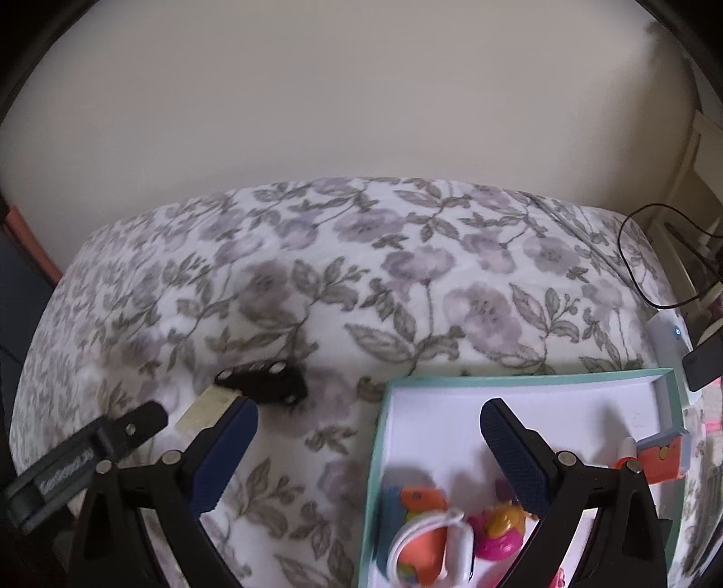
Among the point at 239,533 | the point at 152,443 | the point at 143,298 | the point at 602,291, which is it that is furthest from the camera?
the point at 143,298

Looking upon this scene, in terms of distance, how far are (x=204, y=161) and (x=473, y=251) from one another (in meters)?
0.440

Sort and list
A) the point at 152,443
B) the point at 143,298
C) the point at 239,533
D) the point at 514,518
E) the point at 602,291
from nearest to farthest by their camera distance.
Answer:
the point at 514,518 < the point at 239,533 < the point at 152,443 < the point at 602,291 < the point at 143,298

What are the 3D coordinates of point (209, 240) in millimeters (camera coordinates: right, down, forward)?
(-212, -105, 322)

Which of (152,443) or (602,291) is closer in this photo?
(152,443)

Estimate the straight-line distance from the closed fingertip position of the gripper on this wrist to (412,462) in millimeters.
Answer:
80

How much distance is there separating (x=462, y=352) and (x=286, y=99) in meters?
0.376

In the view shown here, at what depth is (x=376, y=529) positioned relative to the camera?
0.453 feet

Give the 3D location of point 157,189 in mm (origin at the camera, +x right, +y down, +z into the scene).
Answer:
(-421, -261, 396)

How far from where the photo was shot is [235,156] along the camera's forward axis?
35.0 centimetres

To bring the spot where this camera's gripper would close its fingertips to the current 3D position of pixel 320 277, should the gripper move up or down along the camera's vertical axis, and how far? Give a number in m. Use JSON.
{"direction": "up", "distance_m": 0.077}

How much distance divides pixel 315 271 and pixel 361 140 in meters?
0.206

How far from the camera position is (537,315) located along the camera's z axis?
0.221 metres

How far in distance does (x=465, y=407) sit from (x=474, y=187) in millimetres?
291

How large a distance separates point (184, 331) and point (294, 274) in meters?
0.134

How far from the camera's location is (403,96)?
264 mm

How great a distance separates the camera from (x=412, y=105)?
272 mm

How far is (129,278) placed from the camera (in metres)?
0.314

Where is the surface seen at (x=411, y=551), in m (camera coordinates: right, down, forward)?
(0.027, 0.138, 0.121)

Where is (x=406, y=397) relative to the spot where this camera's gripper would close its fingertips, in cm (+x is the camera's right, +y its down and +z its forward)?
(2.7, 2.1, 6.6)

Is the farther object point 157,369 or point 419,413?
point 157,369

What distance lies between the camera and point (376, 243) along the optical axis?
0.282m

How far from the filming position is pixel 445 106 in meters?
0.265

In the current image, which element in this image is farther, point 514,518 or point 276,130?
point 276,130

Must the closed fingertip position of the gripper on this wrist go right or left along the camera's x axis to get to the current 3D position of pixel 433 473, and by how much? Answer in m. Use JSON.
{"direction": "right", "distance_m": 0.045}

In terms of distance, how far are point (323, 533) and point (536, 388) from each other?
0.612 feet

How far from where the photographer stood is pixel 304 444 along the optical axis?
0.186m
